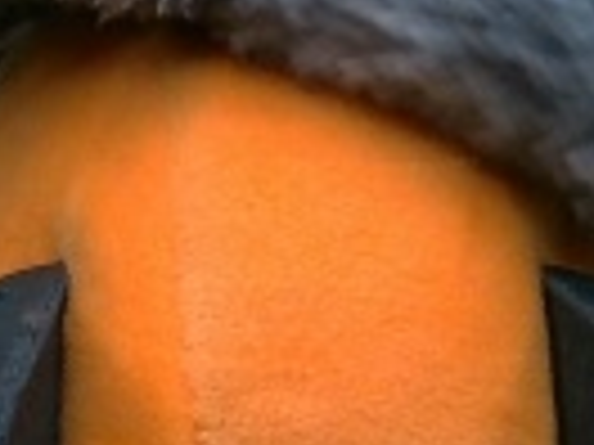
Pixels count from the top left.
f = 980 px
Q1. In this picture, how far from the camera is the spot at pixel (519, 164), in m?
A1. 0.095

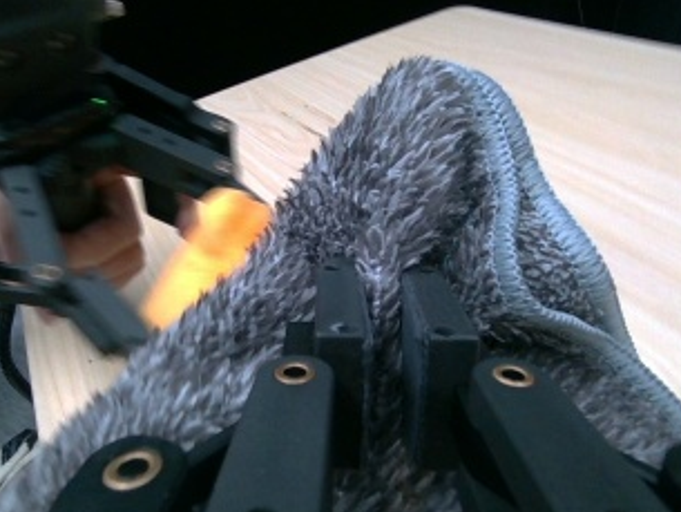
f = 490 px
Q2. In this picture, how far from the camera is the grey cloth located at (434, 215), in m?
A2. 0.090

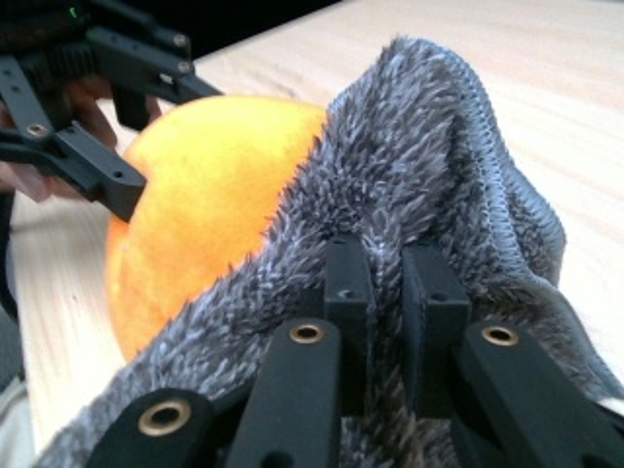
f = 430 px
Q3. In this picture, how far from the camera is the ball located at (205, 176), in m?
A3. 0.143

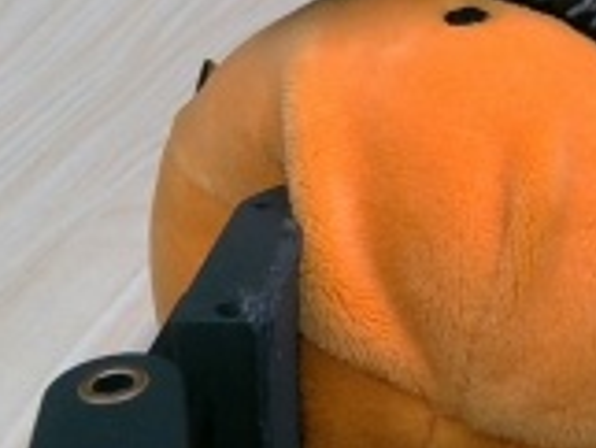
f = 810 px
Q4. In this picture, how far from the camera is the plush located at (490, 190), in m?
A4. 0.081

